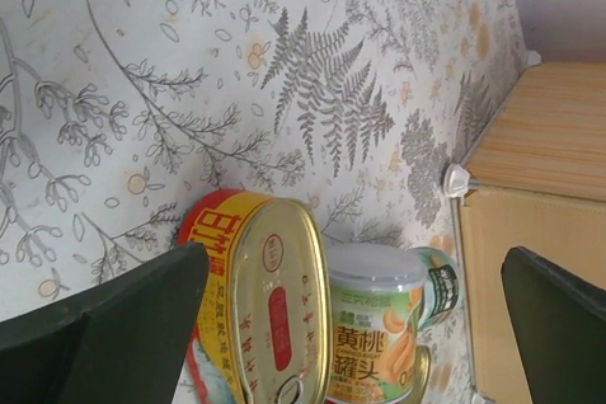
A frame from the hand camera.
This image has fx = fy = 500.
Of the orange-green can at x=258, y=358 or the white lid at x=379, y=268, which one would someone be wrong to call the one on the right in this photo? Return JSON.
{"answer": "the orange-green can"}
Along the camera's left-right direction, which way would the white lid at x=379, y=268 have to move to get farther from the orange-green can at x=258, y=358: left or right? Return JSON.
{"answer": "right"}
